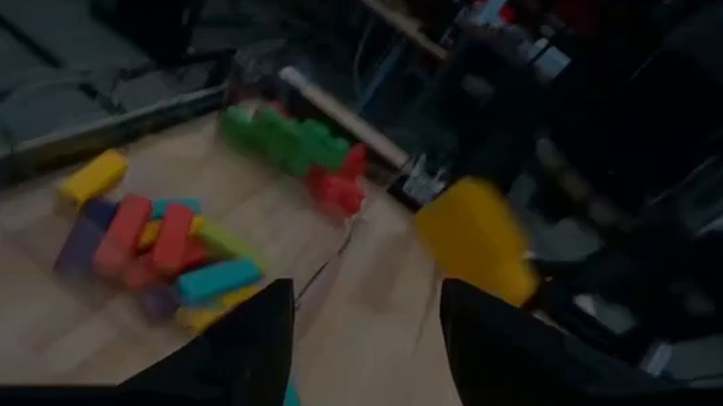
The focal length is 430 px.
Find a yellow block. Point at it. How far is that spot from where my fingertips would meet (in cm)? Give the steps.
Where the fingertips would meet: at (373, 302), depth ~ 11.0 cm
Yellow block: at (471, 234), depth ~ 19.6 cm
Forward = object depth - fingertip depth = 19.6 - 11.0 = 8.6 cm
Right of the fingertips ~ 5.2 cm
Down from the fingertips ~ -1.6 cm
Distance = sqrt(forward**2 + right**2 + down**2) = sqrt(8.6**2 + 5.2**2 + (-1.6)**2) = 10.2 cm
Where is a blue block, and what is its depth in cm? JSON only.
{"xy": [218, 278], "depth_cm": 36.4}
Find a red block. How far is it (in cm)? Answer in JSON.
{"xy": [118, 249], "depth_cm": 33.4}
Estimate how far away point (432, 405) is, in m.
0.440
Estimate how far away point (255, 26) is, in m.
2.996
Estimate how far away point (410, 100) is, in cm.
282.6
